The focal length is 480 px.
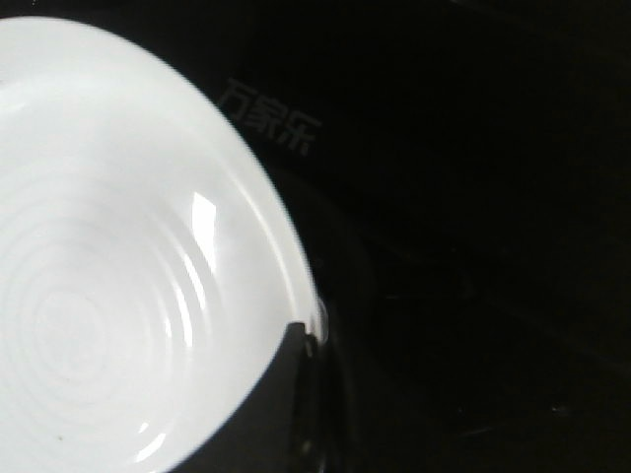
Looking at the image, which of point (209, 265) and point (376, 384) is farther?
point (209, 265)

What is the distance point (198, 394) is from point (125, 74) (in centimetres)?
9.0

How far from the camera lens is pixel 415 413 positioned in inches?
2.69

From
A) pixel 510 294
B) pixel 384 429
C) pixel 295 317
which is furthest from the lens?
pixel 510 294

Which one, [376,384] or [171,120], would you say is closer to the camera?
[376,384]

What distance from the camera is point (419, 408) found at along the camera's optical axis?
70mm

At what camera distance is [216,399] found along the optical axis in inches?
5.23

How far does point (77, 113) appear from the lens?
0.138 meters

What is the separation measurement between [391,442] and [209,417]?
84 mm

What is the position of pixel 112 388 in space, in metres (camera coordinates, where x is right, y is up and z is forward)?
(-0.056, -0.046, 0.138)

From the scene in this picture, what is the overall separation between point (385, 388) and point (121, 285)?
0.092 m

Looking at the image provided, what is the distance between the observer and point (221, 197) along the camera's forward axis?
129 mm

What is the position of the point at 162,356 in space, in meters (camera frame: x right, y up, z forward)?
(-0.042, -0.037, 0.137)

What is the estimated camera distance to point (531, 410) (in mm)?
171

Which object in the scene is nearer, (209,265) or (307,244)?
(209,265)

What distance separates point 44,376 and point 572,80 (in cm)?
19.7

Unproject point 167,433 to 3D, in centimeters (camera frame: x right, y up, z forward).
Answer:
(-4.0, -5.7, 13.5)

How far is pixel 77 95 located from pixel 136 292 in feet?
0.190

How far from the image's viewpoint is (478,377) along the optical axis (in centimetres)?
17.6

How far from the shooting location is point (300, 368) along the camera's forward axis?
0.088 m

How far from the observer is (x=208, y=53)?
0.696 feet

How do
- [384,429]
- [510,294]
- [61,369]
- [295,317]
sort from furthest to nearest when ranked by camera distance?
1. [510,294]
2. [61,369]
3. [295,317]
4. [384,429]

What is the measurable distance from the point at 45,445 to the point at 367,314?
11.1cm
